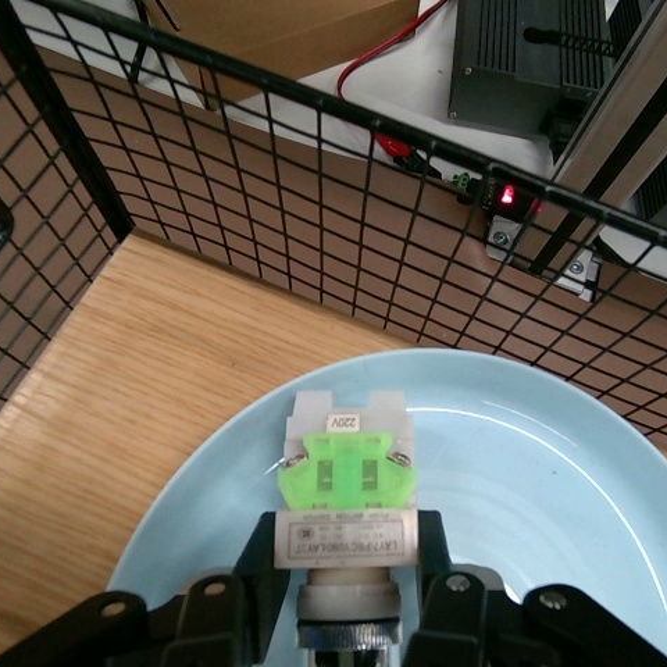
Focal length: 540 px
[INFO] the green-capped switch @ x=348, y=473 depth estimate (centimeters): 14
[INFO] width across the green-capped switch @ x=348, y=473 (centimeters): 2
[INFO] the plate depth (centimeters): 18
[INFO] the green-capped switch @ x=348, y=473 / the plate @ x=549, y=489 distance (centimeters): 7
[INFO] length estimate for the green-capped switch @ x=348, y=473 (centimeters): 3
